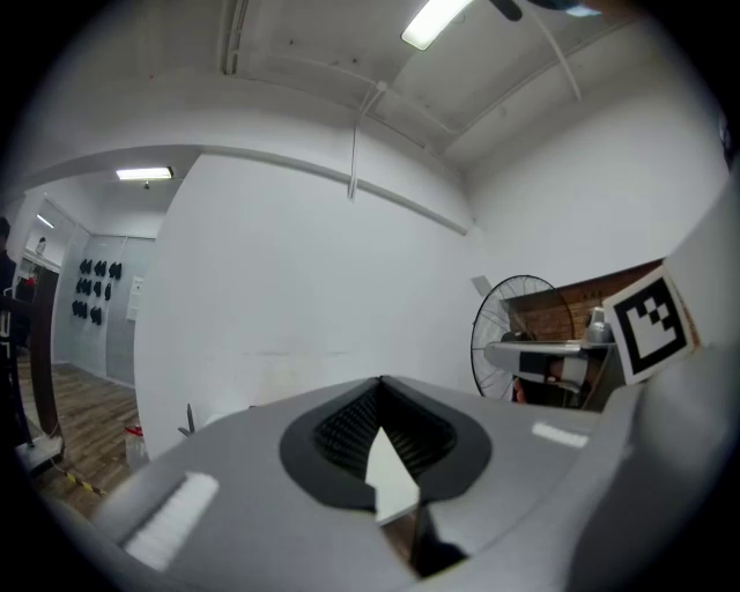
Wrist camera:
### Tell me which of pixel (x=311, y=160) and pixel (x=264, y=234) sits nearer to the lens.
pixel (x=264, y=234)

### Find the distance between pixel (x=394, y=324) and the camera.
100.5 centimeters

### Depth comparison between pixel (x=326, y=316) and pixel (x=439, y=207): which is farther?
pixel (x=439, y=207)

